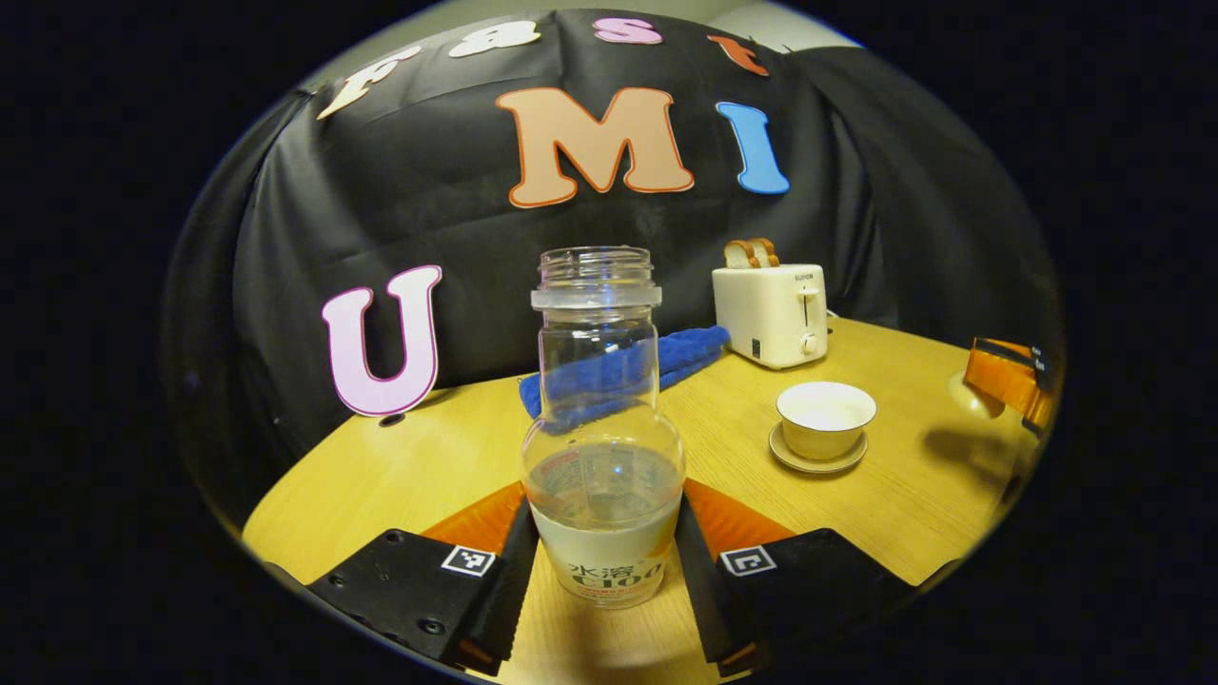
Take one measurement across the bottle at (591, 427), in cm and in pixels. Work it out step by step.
Actual size ≈ 4.8 cm
Opposite edges: (532, 427), (673, 427)
Apparent size = 673 - 532 = 141 px
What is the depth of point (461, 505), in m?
0.218
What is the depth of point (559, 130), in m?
0.420
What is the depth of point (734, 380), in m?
0.401
